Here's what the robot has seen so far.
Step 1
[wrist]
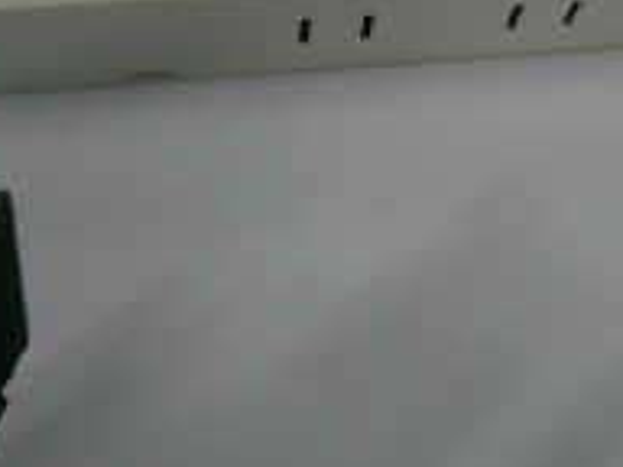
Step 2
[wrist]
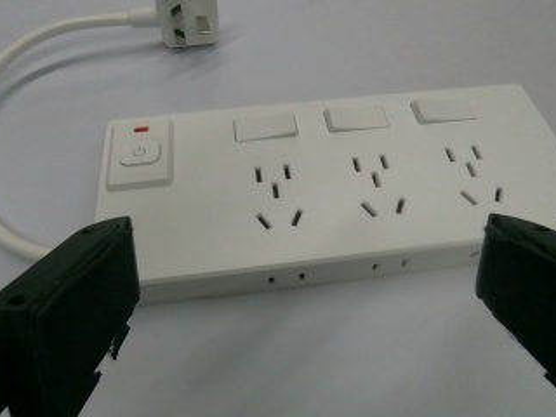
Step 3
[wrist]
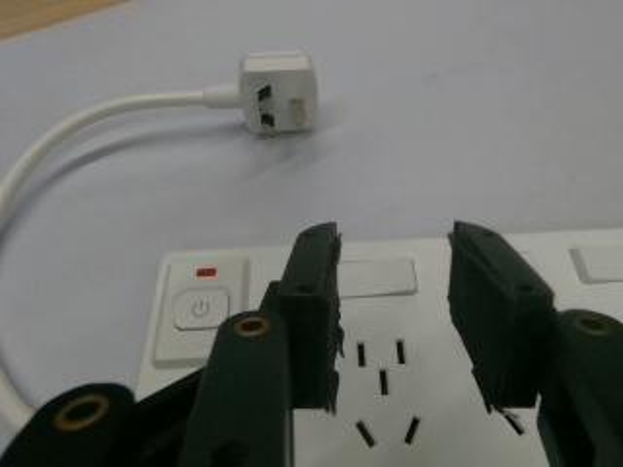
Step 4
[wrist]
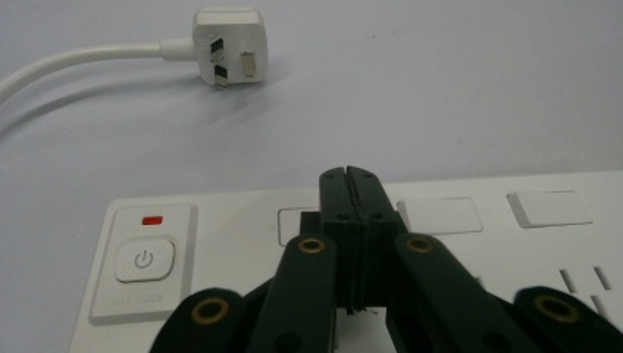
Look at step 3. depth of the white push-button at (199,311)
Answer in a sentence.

The white push-button at (199,311) is at a depth of 0.144 meters.

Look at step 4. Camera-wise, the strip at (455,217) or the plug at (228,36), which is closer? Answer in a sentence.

Of the two, the strip at (455,217) and the plug at (228,36), the one nearest the camera is the strip.

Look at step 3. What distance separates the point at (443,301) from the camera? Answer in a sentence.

The z-distance from the camera to the point at (443,301) is 0.142 meters.

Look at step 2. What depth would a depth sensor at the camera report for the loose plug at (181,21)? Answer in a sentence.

Measured from the camera, the loose plug at (181,21) is 0.228 meters away.

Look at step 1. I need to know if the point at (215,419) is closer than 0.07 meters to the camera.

No.

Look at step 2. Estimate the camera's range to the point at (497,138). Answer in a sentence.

The distance between the camera and the point at (497,138) comes out to 0.181 meters.

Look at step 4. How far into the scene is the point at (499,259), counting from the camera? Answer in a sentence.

The point at (499,259) sits 0.111 meters from the camera.

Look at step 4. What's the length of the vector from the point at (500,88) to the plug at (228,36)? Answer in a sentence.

The plug at (228,36) lies at a distance from the point at (500,88) of about 0.159 meters.

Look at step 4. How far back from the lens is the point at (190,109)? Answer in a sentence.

The depth of the point at (190,109) is 0.173 meters.

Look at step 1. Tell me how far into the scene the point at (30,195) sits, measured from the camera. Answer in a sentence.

The distance between the lens and the point at (30,195) is 0.130 meters.

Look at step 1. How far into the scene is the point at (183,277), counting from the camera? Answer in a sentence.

The distance between the camera and the point at (183,277) comes out to 0.126 meters.

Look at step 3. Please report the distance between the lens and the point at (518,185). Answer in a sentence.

The distance from the camera to the point at (518,185) is 0.196 meters.

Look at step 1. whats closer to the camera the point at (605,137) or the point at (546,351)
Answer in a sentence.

Of the point at (605,137) and the point at (546,351), the lower depth value goes to the point at (546,351).

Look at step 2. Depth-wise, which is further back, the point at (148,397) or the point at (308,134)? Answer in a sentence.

Of the point at (148,397) and the point at (308,134), the more remote from the camera is the point at (308,134).

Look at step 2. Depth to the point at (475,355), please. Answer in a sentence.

Seen from the camera, the point at (475,355) lies at a depth of 0.154 meters.

